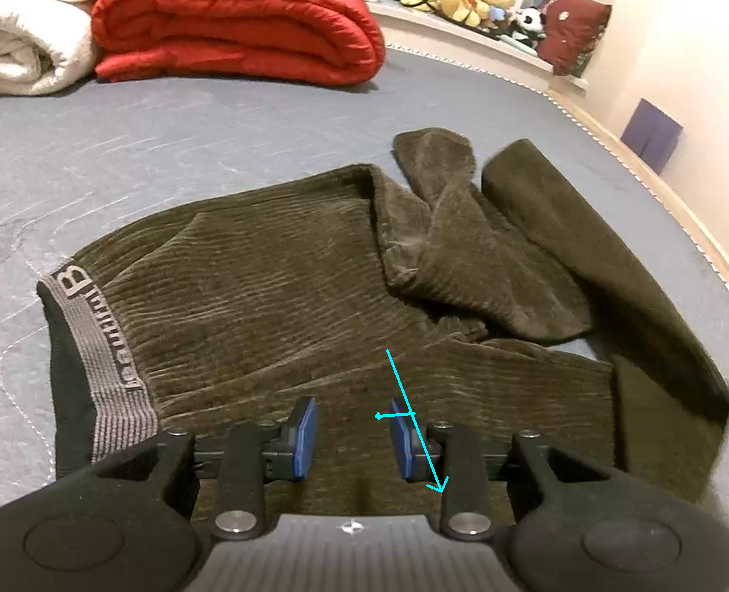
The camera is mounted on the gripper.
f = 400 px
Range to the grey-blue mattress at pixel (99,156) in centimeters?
40.3 centimetres

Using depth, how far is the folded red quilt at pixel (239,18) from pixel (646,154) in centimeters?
135.6 centimetres

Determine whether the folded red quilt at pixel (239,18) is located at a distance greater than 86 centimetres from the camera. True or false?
False

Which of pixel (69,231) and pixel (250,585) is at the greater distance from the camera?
Pixel (69,231)

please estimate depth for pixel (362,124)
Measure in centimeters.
61.5 centimetres

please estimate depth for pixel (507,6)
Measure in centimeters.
116.8 centimetres

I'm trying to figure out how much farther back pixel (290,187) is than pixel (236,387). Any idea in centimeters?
17.0 centimetres

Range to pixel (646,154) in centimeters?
110.6 centimetres

